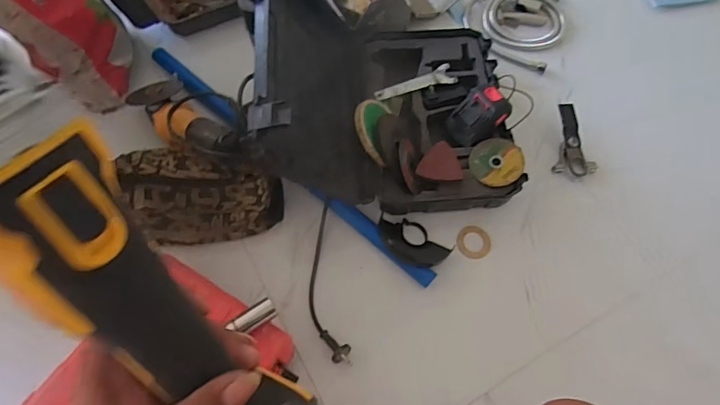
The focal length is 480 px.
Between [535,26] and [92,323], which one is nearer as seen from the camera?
[92,323]

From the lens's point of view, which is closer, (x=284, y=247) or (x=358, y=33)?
(x=284, y=247)

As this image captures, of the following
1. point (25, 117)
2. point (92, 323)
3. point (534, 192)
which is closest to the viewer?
point (25, 117)

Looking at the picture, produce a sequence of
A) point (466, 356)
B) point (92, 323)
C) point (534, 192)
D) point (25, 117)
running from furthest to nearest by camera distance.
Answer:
1. point (534, 192)
2. point (466, 356)
3. point (92, 323)
4. point (25, 117)

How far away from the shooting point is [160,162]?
0.793m

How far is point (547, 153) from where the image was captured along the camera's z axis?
0.917 metres

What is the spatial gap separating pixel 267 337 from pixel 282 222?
0.729ft

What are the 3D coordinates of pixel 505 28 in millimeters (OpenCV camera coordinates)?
(319, -382, 1049)

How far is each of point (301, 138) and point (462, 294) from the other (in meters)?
0.368

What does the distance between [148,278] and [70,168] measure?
2.73 inches

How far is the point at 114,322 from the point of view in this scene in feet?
0.767

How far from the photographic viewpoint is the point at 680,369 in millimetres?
805

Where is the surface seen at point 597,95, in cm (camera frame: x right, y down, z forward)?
(46.9, -21.2, 94.7)

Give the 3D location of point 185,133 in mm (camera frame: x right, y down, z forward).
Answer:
(-283, -112, 783)

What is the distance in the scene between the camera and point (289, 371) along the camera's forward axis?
29.35 inches

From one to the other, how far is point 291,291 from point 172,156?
299 millimetres

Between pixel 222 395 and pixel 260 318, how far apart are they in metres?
0.426

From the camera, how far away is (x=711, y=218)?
98.1 centimetres

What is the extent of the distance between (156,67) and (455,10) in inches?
25.52

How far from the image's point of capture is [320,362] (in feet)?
2.458

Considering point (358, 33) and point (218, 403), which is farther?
point (358, 33)

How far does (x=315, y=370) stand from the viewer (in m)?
0.744

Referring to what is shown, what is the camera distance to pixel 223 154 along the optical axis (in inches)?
29.67
